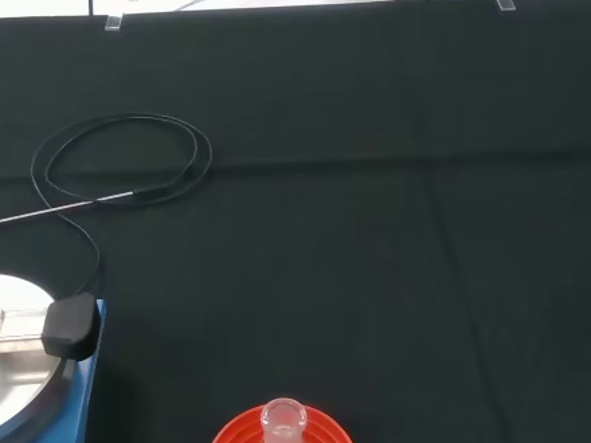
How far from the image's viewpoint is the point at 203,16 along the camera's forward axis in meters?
1.028

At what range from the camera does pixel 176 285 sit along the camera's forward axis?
26.94 inches

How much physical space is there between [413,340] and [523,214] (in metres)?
0.184

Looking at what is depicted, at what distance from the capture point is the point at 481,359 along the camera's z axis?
0.622m

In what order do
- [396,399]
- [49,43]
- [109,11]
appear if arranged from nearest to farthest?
[396,399] < [49,43] < [109,11]

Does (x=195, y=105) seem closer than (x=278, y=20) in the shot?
Yes

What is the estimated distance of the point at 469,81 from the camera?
0.907m

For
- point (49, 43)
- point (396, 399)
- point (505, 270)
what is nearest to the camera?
point (396, 399)

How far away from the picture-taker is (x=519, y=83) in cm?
90.1

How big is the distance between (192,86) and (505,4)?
1.381 feet

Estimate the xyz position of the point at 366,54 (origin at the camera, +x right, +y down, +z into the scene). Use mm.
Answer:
(82, -196, 955)

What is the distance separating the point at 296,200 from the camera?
0.761 metres

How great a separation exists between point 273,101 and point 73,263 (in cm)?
29.6

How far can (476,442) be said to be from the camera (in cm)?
56.9

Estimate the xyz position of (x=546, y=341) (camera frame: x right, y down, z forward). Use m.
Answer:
(0.191, 0.092, 0.633)

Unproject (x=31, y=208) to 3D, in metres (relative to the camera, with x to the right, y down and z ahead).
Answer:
(-0.244, -0.012, 0.760)

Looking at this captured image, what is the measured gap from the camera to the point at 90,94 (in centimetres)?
89.9

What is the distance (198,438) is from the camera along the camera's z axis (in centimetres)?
57.5

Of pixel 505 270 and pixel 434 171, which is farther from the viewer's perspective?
pixel 434 171

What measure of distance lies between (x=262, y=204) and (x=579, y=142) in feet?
1.068

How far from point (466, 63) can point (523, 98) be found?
8.8 centimetres

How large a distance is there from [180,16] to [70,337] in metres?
0.629

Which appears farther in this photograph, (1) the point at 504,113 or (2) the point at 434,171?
(1) the point at 504,113
